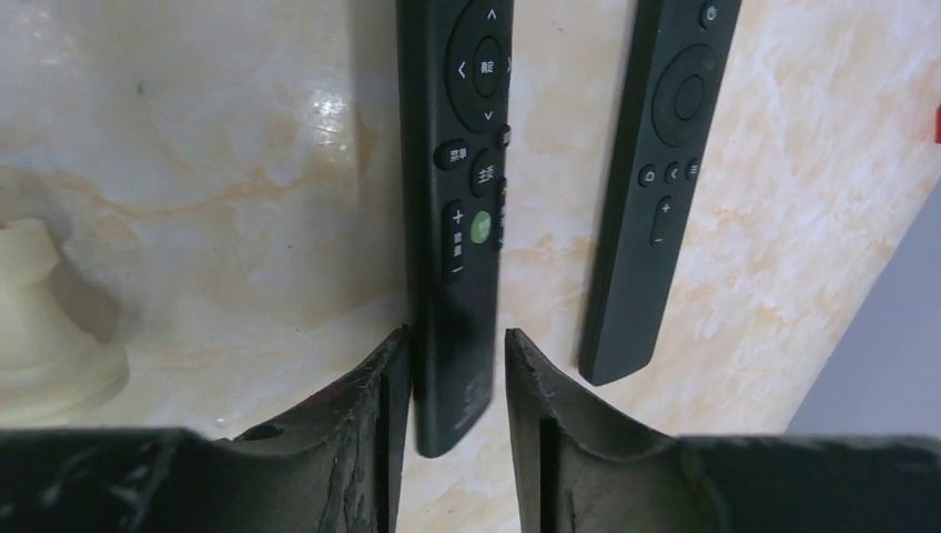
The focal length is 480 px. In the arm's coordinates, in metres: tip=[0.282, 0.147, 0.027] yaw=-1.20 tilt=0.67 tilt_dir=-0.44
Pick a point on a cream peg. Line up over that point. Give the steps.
Cream peg: pixel (44, 322)
Where the gripper would land: (457, 335)
Error right in the image: about -0.092 m
Error up in the image: about 0.031 m
Image right, in the arm's axes = (cos(yaw), sin(yaw)) = (cos(-1.20), sin(-1.20)) = (0.362, -0.932)
Image up, in the arm's axes = (-sin(yaw), cos(yaw)) = (0.932, 0.362)
Move = error right * image right + error up * image up = -0.092 * (0.362, -0.932) + 0.031 * (0.932, 0.362) = (-0.004, 0.097) m
New position = tip + move = (0.282, 0.147) + (-0.004, 0.097) = (0.278, 0.244) m
Length of the move = sqrt((-0.004)^2 + 0.097^2) = 0.097 m
Lined up before moving (within 0.02 m)? 0.097 >= 0.02, so no
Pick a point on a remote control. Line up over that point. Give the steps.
Remote control: pixel (449, 167)
Where the gripper would land: (457, 335)
Error right in the image: about -0.007 m
Error up in the image: about 0.054 m
Image right, in the arm's axes = (cos(yaw), sin(yaw)) = (cos(-1.20), sin(-1.20)) = (0.362, -0.932)
Image up, in the arm's axes = (-sin(yaw), cos(yaw)) = (0.932, 0.362)
Move = error right * image right + error up * image up = -0.007 * (0.362, -0.932) + 0.054 * (0.932, 0.362) = (0.048, 0.026) m
New position = tip + move = (0.282, 0.147) + (0.048, 0.026) = (0.330, 0.173) m
Length of the move = sqrt(0.048^2 + 0.026^2) = 0.055 m
Lined up before moving (within 0.02 m)? 0.055 >= 0.02, so no
